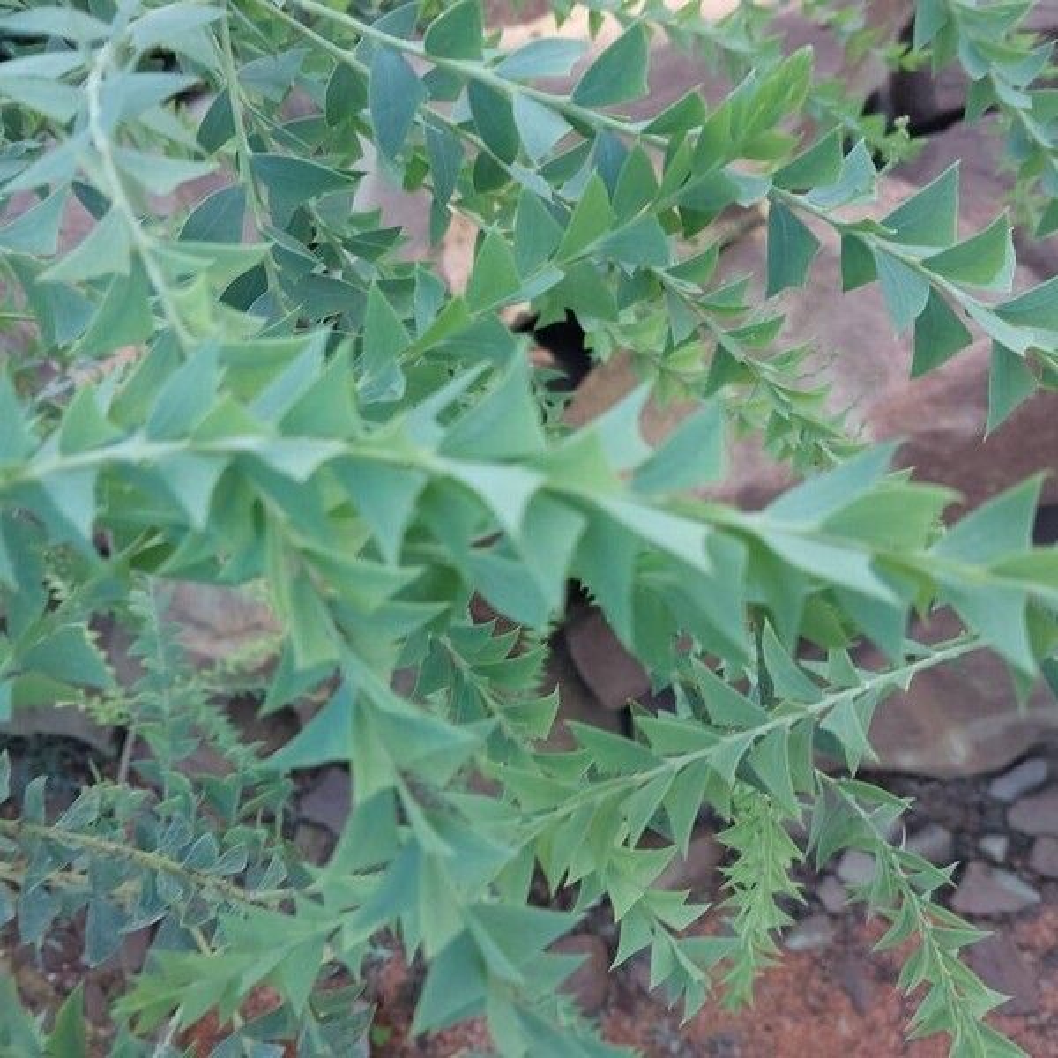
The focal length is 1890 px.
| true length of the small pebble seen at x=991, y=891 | 4 centimeters |
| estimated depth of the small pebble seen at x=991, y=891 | 86 centimeters |
